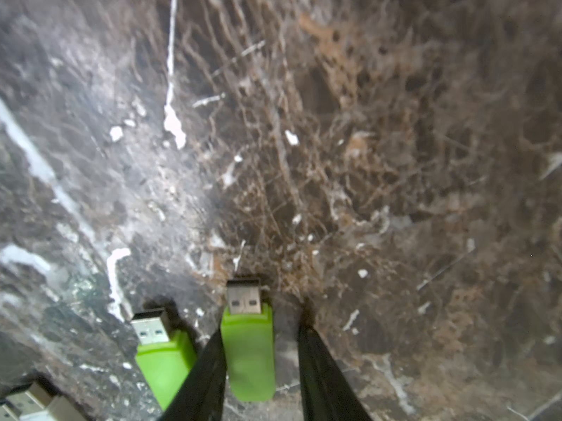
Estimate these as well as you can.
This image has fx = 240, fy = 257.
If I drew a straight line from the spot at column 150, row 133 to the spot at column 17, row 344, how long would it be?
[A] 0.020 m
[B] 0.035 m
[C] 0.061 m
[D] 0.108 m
D
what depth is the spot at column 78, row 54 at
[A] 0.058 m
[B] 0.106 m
A
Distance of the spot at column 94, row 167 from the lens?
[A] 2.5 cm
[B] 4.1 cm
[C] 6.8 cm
C
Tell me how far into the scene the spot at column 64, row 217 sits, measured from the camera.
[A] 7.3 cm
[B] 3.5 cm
A
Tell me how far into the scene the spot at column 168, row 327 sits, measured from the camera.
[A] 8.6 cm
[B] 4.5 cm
A
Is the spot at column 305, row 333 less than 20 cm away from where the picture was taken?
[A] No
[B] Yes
B
